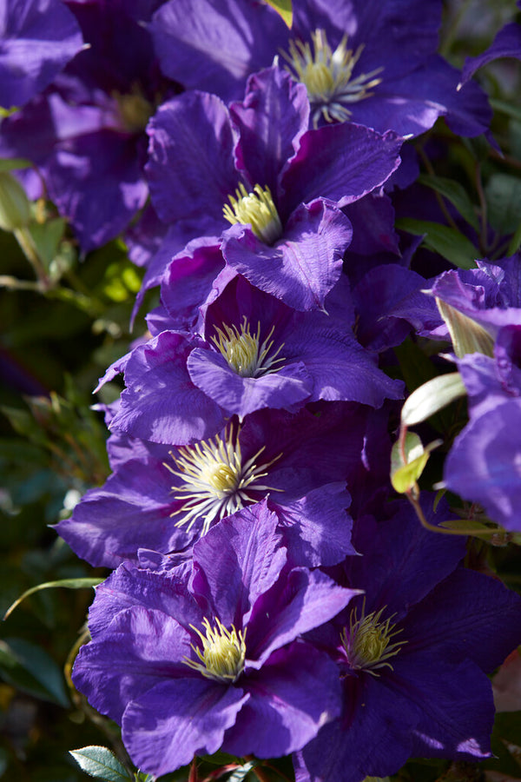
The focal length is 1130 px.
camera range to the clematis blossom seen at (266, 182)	16 in
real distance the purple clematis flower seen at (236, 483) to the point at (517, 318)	4 in
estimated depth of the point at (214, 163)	16 in
